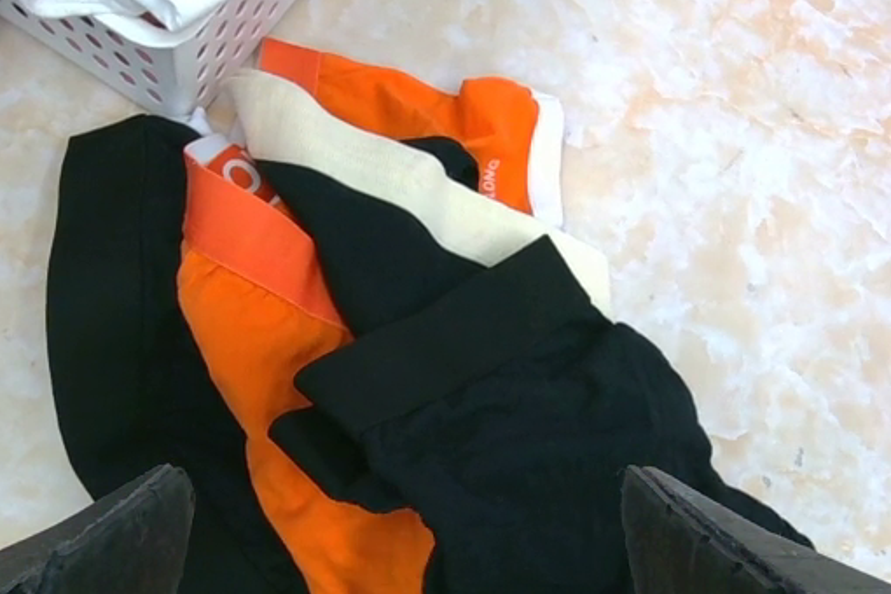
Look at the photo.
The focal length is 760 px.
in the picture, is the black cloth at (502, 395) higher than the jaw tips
yes
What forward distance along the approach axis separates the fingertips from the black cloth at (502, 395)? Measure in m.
0.106
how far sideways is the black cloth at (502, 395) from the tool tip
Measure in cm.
right by 3.8
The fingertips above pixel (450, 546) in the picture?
yes
